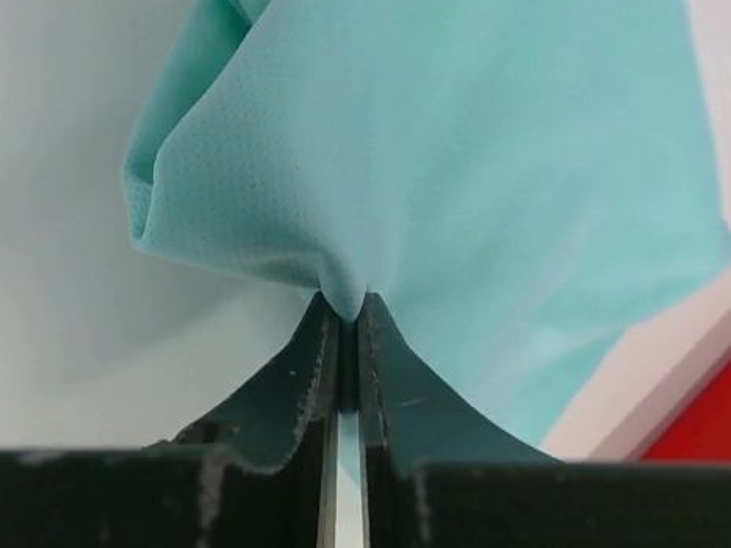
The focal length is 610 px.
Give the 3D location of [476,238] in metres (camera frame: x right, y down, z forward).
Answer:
(0.042, -0.013, 0.249)

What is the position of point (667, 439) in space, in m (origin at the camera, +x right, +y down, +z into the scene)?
(0.201, 0.111, 0.413)

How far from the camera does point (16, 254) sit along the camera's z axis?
0.552 ft

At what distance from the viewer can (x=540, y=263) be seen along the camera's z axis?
26.3 centimetres

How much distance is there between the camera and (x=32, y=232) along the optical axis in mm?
170

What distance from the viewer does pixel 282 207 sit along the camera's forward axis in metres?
0.165

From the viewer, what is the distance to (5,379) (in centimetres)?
16.8

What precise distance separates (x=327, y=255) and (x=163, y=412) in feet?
0.267

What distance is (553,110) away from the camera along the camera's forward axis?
10.27 inches

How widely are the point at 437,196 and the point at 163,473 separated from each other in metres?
0.210

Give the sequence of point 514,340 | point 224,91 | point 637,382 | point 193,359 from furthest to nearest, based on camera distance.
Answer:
point 637,382, point 514,340, point 193,359, point 224,91

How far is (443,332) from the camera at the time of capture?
24.2cm

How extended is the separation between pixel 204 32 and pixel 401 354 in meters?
0.129

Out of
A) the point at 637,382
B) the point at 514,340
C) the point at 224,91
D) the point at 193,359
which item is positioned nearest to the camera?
the point at 224,91

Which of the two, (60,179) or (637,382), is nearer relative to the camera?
(60,179)

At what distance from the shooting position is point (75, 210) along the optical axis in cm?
17.7

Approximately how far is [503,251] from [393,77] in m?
0.085

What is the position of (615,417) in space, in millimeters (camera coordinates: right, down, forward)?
(153, 90, 383)

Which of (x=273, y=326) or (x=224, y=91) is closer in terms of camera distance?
(x=224, y=91)

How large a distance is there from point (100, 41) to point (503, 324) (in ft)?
0.597

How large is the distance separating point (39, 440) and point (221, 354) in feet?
0.203

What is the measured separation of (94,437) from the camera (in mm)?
185

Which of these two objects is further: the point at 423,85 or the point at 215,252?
the point at 423,85
